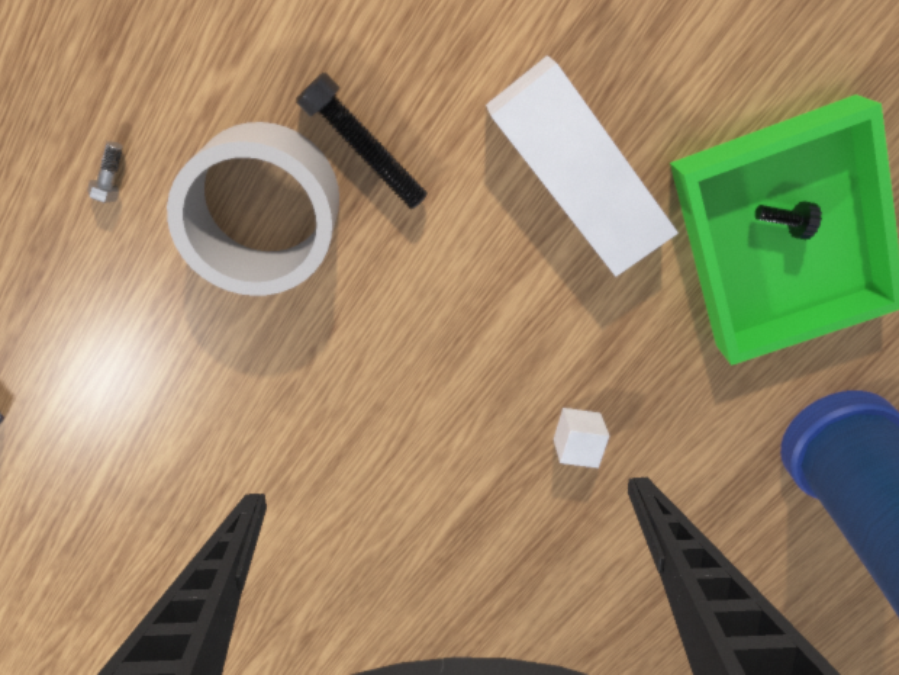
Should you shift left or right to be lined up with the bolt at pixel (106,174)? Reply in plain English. The lateral correction needed for the bolt at pixel (106,174) is to the left.
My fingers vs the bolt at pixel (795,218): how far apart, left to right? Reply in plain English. To line the gripper up with the bolt at pixel (795,218), it needs to move 22.8 cm right.
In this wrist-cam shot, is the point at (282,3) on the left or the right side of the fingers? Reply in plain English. Measured against the claw, the point at (282,3) lies left.
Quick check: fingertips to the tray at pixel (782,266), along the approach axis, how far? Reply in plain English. To be level with the tray at pixel (782,266), the gripper must still advance 32.0 cm.
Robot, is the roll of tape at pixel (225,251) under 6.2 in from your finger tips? No
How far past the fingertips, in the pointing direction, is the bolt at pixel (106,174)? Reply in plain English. The fingertips would draw even with the bolt at pixel (106,174) after a forward move of 30.2 cm.
